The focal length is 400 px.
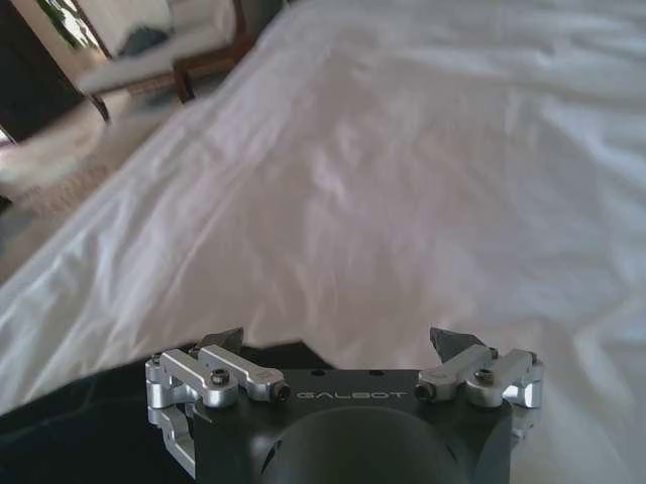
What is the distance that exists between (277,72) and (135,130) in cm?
260.3

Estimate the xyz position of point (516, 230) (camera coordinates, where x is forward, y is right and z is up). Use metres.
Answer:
(0.336, 0.169, 0.012)

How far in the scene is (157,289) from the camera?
1.345ft

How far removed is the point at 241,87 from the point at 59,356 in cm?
67.5

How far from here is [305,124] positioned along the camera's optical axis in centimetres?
59.6

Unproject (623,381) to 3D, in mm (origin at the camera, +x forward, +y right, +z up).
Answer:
(239, 186, -84)

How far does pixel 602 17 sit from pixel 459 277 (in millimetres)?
451

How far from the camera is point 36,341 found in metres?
0.414

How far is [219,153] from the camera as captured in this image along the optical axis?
0.636 metres

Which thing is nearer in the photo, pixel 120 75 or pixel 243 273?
pixel 243 273

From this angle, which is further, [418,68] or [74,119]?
[74,119]

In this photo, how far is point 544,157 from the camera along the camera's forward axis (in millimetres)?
381

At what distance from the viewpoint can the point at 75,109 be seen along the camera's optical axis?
4.275 metres

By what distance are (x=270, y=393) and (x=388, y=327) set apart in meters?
0.195

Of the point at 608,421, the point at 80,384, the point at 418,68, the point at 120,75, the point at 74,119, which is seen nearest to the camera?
the point at 608,421

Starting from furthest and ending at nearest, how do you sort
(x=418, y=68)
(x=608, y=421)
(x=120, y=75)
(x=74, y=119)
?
1. (x=74, y=119)
2. (x=120, y=75)
3. (x=418, y=68)
4. (x=608, y=421)

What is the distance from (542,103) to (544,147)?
82 mm

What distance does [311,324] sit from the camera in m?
0.338

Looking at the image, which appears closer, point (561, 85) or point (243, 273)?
point (243, 273)

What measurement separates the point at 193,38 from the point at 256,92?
2.502m

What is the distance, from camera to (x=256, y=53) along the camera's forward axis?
105.0 centimetres

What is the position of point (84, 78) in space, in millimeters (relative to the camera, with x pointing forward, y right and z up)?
(3221, -1923, 1369)

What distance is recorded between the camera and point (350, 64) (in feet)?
2.386
